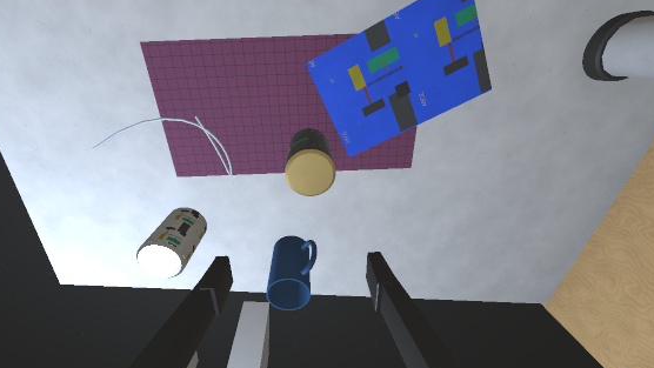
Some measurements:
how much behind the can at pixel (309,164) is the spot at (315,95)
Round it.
8 cm
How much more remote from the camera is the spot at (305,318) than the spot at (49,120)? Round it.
118 cm
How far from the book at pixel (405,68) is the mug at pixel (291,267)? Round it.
36 cm
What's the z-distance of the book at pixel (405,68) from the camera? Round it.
37 cm
